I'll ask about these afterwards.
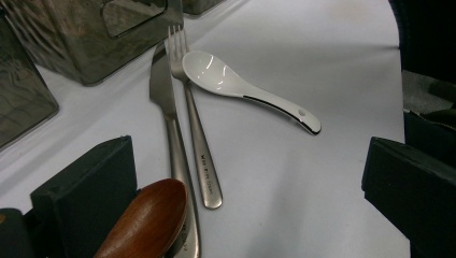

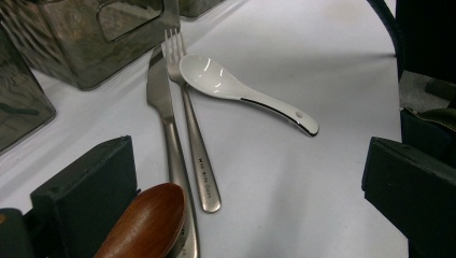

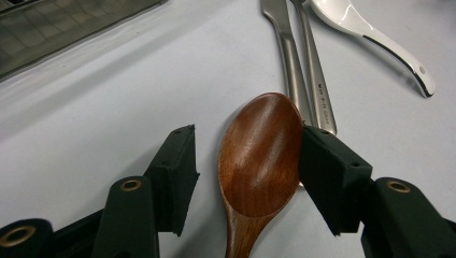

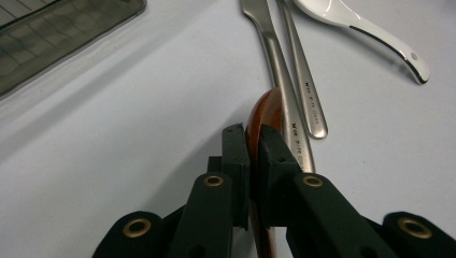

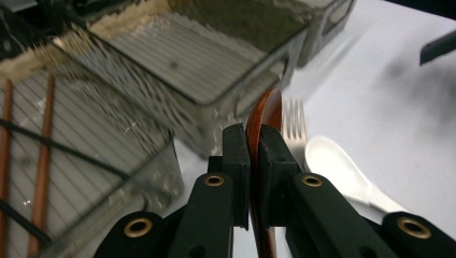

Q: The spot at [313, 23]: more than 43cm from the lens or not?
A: no
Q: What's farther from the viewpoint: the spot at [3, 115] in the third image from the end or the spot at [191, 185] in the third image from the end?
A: the spot at [3, 115] in the third image from the end
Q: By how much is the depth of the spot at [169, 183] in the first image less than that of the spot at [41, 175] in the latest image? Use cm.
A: 6.2cm
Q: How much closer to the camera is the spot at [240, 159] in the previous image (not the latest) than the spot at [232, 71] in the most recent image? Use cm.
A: 21.6cm
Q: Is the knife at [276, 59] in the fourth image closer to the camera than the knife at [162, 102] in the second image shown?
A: yes
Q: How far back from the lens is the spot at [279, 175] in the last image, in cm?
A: approximately 7.5cm
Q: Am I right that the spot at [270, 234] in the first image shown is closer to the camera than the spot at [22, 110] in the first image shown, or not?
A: yes
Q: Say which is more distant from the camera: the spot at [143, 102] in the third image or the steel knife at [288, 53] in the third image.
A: the steel knife at [288, 53] in the third image
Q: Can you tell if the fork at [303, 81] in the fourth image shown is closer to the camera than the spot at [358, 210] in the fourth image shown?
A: no
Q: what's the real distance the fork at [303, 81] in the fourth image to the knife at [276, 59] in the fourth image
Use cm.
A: approximately 2.3cm
